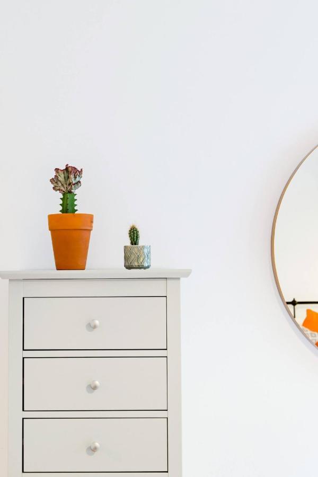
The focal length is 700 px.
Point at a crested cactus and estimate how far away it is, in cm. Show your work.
Position in the image: (67, 186)
Opposite edges: (67, 164), (68, 213)
Span in the image = √((68 - 67)² + (213 - 164)²) = 49 px
Real span ≈ 15.6 cm
Distance from the camera = focal length × real span / span in the image = 700 × 15.6 / 49 = 222.9 cm
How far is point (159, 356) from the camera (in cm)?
201.9
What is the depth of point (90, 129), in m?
2.513
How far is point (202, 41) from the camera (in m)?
2.542
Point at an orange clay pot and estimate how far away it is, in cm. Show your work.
Position in the image: (70, 239)
Opposite edges: (70, 213), (70, 269)
Span in the image = 269 - 213 = 56 px
Real span ≈ 17.4 cm
Distance from the camera = focal length × real span / span in the image = 700 × 17.4 / 56 = 217.5 cm
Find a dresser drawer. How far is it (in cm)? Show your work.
Position in the image: (109, 437)
Opposite edges: (24, 445), (166, 444)
Span in the image = √((166 - 24)² + (445 - 444)²) = 142 px
Real span ≈ 40.4 cm
Distance from the camera = focal length × real span / span in the image = 700 × 40.4 / 142 = 199.2 cm
